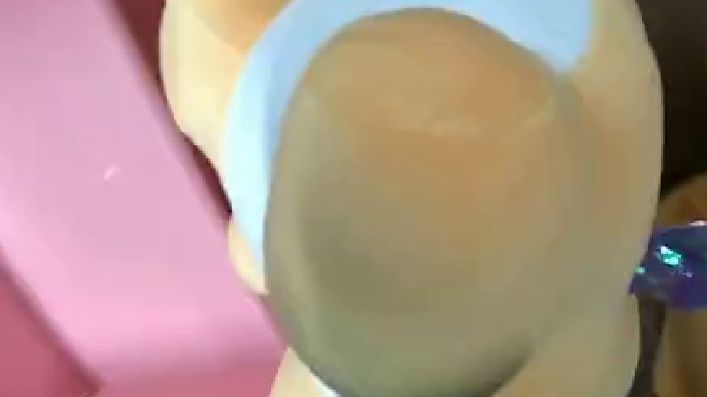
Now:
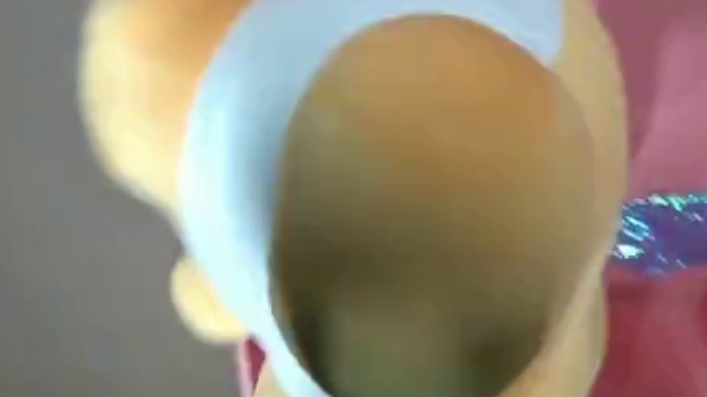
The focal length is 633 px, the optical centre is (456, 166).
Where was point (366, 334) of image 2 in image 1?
moved
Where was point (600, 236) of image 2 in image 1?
moved
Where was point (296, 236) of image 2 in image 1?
moved
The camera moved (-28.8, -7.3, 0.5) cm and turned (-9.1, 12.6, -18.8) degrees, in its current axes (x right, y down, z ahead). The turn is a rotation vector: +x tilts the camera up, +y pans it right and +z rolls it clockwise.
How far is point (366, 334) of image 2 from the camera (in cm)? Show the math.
In image 1: it moved, so can't triangulate
Estimated depth ≈ 11.7 cm
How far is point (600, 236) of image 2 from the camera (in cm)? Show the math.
In image 1: it moved, so can't triangulate
Estimated depth ≈ 13.3 cm
